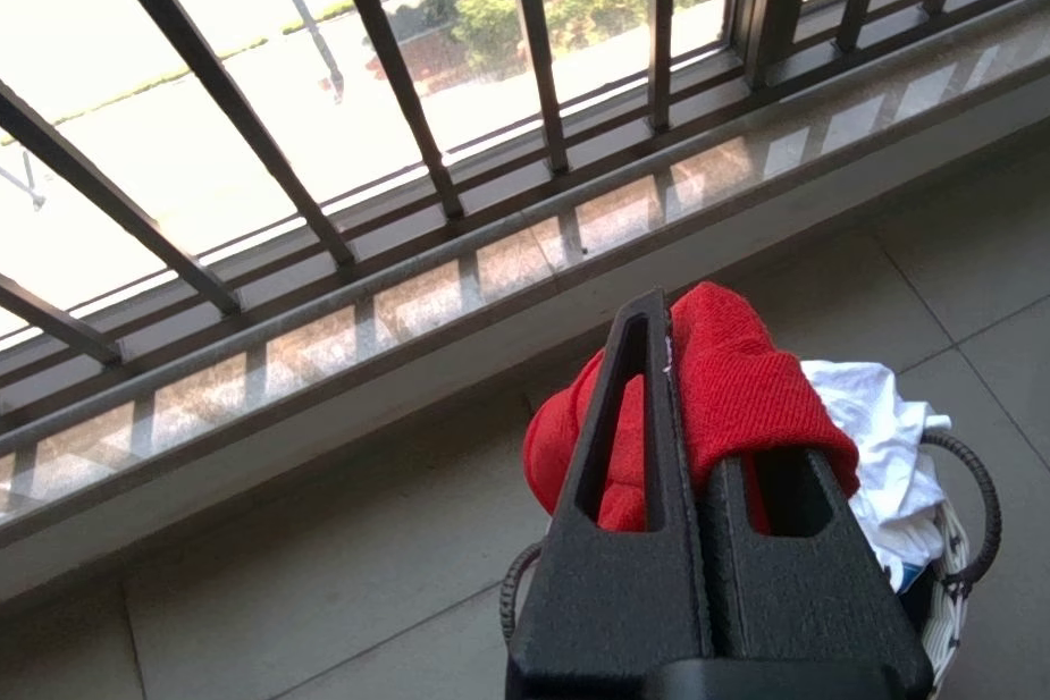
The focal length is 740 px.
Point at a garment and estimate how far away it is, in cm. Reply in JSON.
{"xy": [883, 421], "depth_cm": 67.7}
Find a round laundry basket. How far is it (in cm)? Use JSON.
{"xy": [955, 585], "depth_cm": 63.7}
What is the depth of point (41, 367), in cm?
78.4
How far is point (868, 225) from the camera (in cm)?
120.0
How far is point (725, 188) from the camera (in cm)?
92.4
